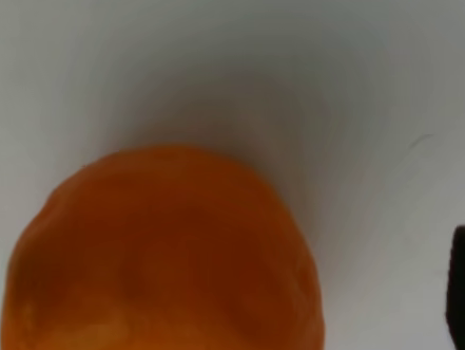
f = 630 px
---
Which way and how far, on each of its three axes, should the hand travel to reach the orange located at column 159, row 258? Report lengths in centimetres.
0.9 cm left, then 0.3 cm up, then 0.1 cm back

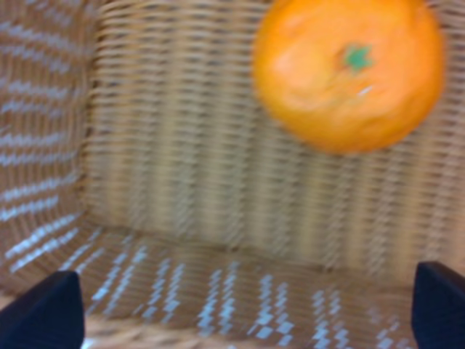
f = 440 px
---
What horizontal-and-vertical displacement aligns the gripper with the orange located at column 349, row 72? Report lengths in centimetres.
3.6 cm right, then 5.0 cm up

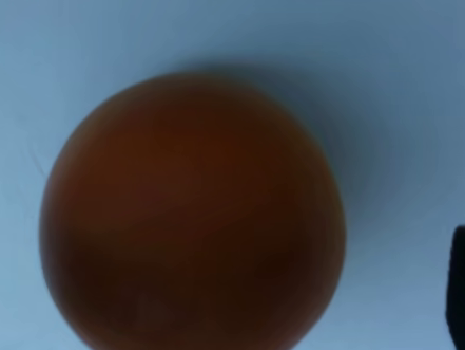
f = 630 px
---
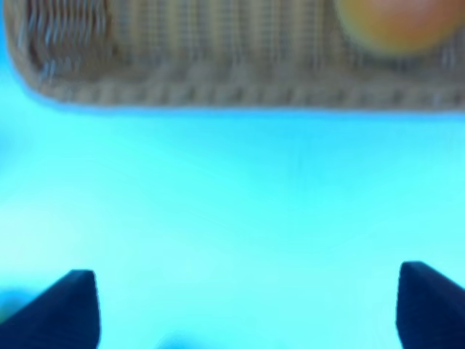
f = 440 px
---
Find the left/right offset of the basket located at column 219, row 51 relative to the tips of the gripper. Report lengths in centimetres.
1.2 cm left

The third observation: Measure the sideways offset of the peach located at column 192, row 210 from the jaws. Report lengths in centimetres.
0.3 cm left

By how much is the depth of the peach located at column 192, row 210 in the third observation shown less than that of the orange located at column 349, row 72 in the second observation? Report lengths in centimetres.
3.3 cm

